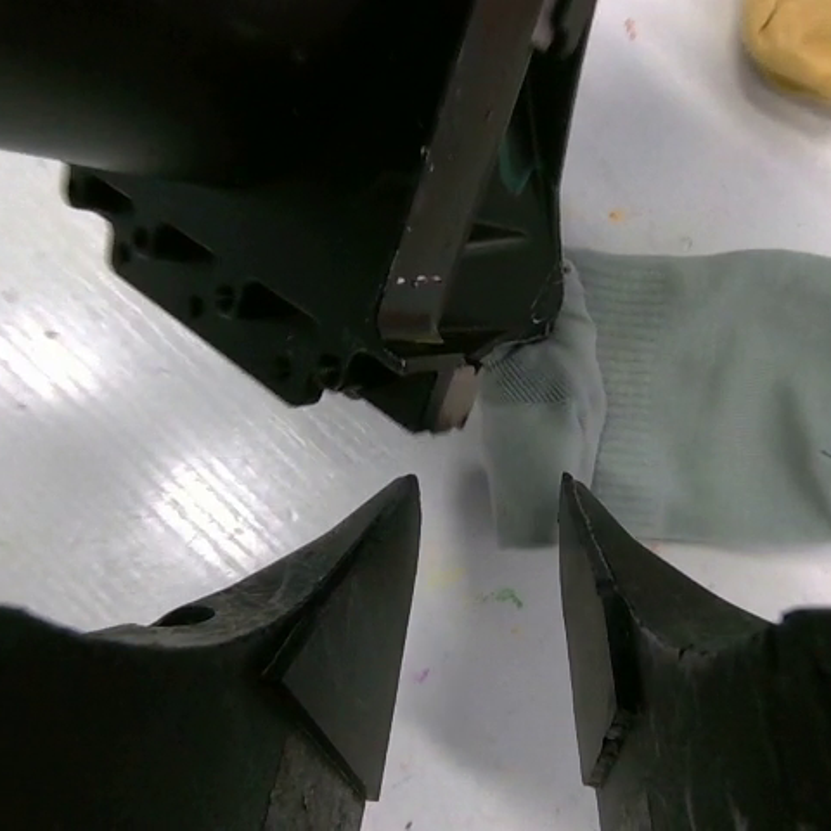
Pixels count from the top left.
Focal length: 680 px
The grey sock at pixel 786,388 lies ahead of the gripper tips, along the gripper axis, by 1.6in.
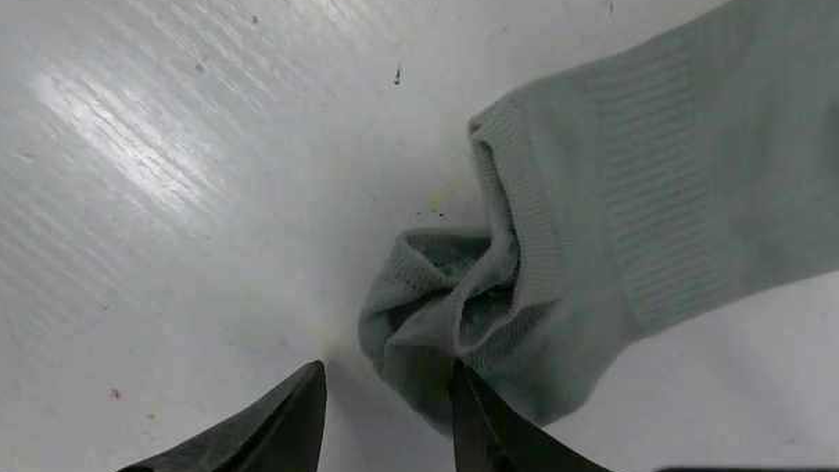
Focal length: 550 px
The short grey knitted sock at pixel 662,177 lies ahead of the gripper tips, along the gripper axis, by 1.3in.
